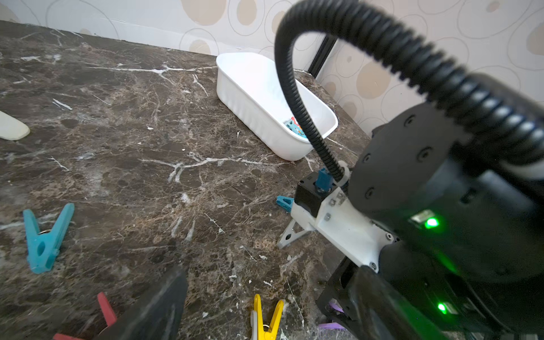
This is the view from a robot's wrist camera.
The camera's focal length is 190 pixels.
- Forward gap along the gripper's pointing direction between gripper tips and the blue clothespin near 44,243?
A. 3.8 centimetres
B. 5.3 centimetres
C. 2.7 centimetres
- B.
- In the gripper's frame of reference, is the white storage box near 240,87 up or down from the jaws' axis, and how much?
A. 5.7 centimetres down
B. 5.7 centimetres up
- B.
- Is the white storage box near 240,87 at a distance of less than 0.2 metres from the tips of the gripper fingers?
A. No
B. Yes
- A.
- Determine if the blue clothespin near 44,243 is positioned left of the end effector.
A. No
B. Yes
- B.
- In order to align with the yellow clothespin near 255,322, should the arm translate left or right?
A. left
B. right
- A.
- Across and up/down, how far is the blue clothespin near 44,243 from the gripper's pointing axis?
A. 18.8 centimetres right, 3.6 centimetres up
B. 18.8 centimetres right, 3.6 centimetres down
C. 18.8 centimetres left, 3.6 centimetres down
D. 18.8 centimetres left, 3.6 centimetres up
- C.
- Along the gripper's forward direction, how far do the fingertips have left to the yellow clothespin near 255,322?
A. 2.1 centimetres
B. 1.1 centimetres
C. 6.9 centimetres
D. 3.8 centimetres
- D.
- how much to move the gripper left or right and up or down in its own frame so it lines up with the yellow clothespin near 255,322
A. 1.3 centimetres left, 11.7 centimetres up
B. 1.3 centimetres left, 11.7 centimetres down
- B.
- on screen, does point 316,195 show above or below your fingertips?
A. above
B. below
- A.
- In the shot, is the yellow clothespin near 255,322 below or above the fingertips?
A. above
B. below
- B.
